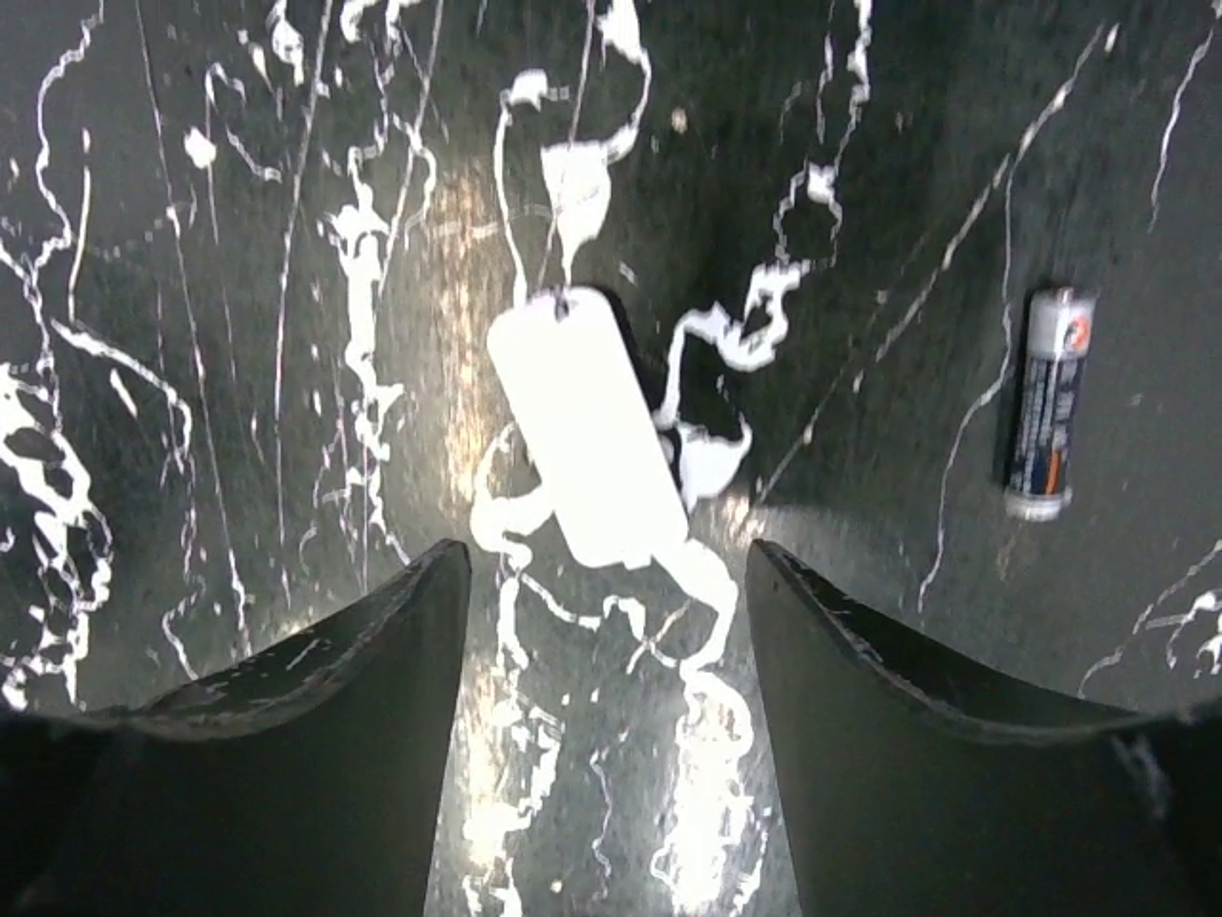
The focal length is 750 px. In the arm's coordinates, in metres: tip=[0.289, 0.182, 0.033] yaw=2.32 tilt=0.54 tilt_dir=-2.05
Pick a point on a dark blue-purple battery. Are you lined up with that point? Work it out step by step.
Dark blue-purple battery: at (1062, 314)
Going straight down, the gripper lands at: (629, 519)
Gap right in the picture ≈ 0.079 m
Gap up in the picture ≈ 0.050 m
Picture right, in the arm's axes = (cos(yaw), sin(yaw)) = (cos(2.32), sin(2.32)) = (-0.681, 0.732)
Picture up, in the arm's axes = (-sin(yaw), cos(yaw)) = (-0.732, -0.681)
Move = gap right * picture right + gap up * picture up = 0.079 * (-0.681, 0.732) + 0.050 * (-0.732, -0.681) = (-0.090, 0.024) m
Goal = tip + move = (0.289, 0.182) + (-0.090, 0.024) = (0.199, 0.206) m
Distance to move = sqrt((-0.090)^2 + 0.024^2) = 0.093 m
Lined up (within 0.02 m)? 0.093 >= 0.02, so no
